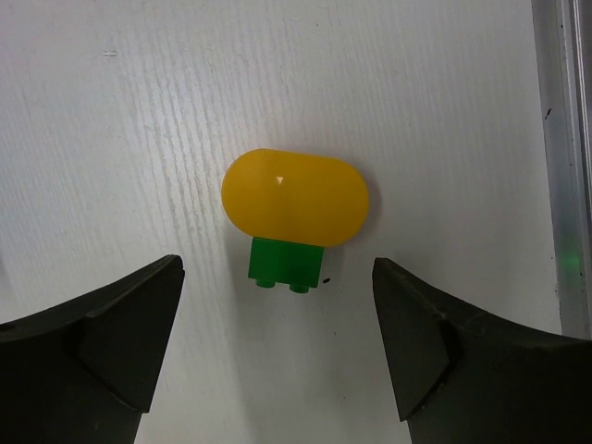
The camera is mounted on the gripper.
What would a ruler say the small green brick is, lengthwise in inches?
It comes to about 1.3 inches.
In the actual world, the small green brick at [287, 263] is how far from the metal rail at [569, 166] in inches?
Close to 5.9 inches.
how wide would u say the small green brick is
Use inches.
0.8 inches wide.
